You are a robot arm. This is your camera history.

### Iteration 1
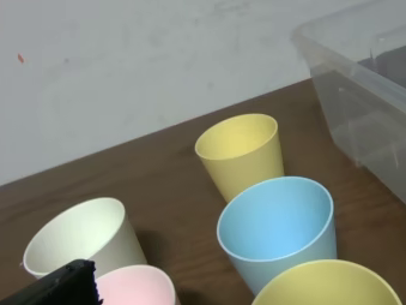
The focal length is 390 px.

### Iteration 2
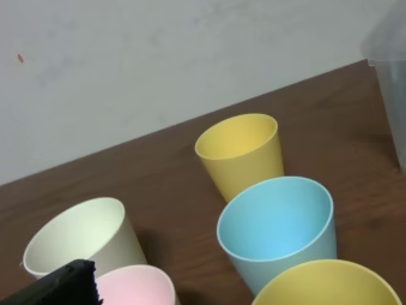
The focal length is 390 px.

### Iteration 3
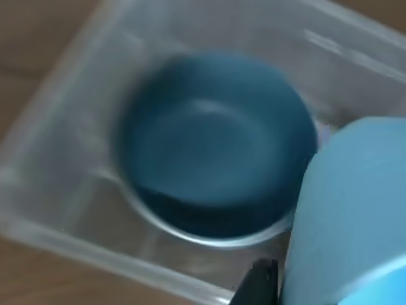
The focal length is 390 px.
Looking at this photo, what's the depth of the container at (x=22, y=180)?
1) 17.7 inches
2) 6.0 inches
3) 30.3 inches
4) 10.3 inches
4)
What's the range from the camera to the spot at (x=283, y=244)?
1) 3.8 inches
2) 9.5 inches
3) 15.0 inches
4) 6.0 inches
3)
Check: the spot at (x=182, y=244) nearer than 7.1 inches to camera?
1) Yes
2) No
2)
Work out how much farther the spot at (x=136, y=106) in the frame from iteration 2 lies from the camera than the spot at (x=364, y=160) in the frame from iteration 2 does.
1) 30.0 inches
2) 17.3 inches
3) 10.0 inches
3)
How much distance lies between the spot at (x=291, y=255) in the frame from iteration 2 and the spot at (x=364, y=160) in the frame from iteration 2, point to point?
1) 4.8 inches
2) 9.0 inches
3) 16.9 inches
2)
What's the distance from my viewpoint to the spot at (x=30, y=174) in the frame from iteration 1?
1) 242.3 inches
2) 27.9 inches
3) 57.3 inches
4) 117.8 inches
2)
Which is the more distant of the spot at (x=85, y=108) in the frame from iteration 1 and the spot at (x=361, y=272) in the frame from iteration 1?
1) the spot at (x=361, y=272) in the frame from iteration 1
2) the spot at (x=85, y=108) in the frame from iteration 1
2)
